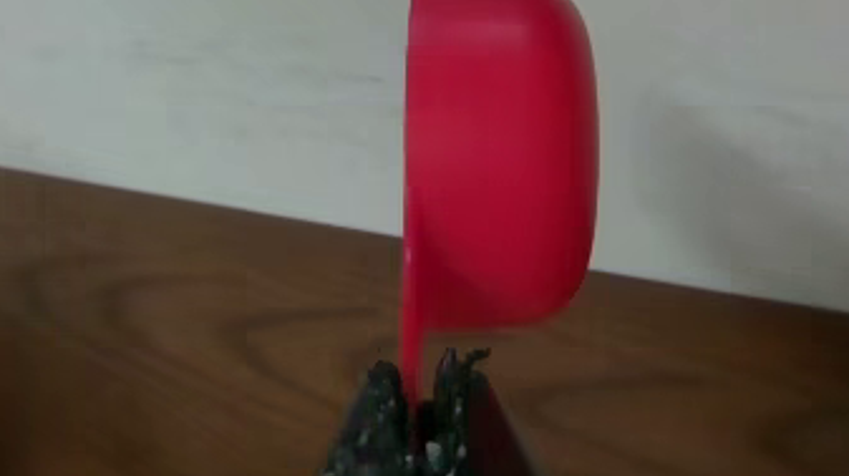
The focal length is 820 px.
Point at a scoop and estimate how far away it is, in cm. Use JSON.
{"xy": [500, 117], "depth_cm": 9.9}
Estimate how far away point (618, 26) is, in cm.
41.5
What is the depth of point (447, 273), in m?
0.10
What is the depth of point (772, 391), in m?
0.45
